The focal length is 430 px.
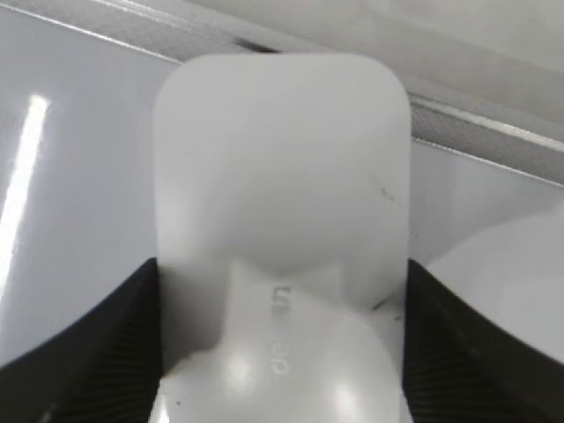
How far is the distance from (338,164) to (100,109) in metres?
0.07

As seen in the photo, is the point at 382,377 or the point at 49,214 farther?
the point at 49,214

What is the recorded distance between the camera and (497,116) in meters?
0.12

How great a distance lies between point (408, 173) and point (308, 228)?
26 mm

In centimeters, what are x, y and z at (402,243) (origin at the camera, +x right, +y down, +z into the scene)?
(2.8, 1.1, 10.1)

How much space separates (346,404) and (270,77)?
0.08 metres

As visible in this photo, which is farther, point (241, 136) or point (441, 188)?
point (441, 188)

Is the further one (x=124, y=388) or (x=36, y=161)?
(x=36, y=161)

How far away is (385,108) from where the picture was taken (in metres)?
0.10

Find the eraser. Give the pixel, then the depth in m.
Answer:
(282, 229), 0.102 m

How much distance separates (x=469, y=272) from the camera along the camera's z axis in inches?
5.13

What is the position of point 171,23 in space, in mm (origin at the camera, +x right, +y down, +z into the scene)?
(-31, -47, 120)

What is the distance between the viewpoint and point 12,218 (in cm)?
13.5

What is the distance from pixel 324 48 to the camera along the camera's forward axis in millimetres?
119

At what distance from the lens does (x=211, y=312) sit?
4.22 inches

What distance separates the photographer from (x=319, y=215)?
0.10 m

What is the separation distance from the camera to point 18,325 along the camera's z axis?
14.3cm

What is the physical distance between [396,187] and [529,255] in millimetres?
57
